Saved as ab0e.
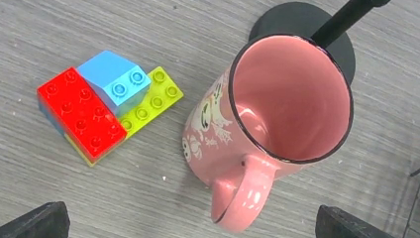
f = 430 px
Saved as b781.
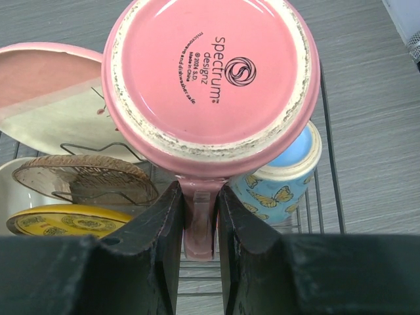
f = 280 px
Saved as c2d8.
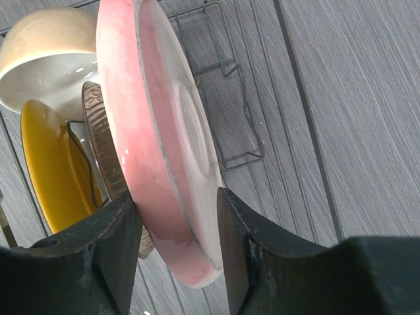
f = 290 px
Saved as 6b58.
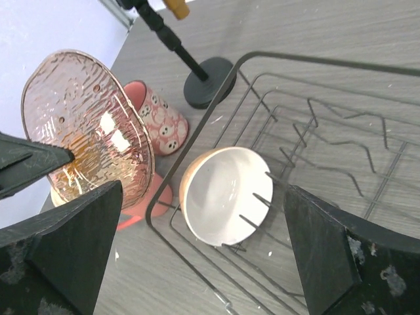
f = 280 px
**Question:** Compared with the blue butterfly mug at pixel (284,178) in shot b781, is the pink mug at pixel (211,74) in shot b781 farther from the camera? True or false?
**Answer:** false

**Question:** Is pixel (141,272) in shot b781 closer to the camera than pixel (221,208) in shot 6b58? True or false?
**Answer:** true

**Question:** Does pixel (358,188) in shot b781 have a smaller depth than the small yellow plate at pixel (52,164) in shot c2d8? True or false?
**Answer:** false

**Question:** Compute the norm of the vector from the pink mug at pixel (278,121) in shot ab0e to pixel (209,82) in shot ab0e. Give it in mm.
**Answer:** 74 mm

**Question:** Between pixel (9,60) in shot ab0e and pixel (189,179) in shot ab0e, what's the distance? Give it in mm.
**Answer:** 172 mm

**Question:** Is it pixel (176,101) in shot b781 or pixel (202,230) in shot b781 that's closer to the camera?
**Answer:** pixel (176,101) in shot b781

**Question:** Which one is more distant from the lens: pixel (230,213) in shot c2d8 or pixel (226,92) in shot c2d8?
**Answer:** pixel (226,92) in shot c2d8

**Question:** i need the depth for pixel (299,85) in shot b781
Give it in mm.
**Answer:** 101 mm

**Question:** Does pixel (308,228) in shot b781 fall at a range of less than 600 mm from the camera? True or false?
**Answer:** true

